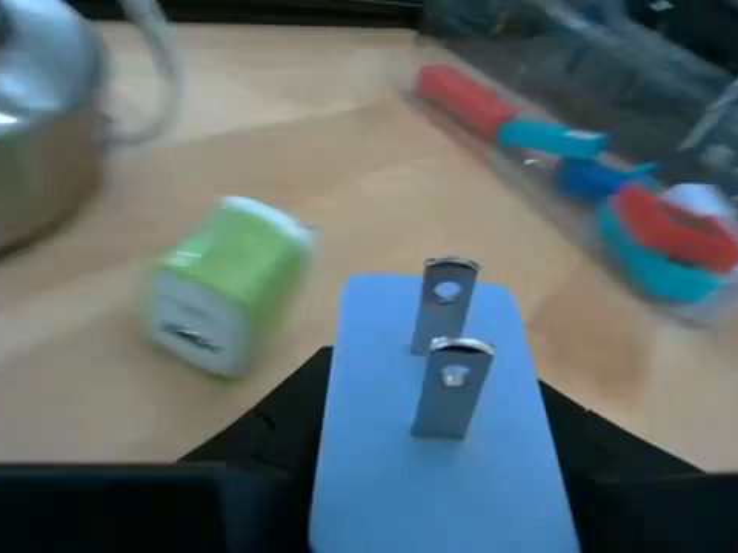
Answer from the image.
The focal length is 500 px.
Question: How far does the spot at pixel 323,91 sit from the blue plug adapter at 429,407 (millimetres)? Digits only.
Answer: 225

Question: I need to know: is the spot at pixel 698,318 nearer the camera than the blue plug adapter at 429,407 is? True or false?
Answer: False

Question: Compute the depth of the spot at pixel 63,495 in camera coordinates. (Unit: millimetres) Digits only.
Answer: 34

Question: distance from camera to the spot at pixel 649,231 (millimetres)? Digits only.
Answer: 240

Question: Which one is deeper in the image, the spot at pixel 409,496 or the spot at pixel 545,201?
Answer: spot at pixel 545,201

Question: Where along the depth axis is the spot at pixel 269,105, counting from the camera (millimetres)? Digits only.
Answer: 220

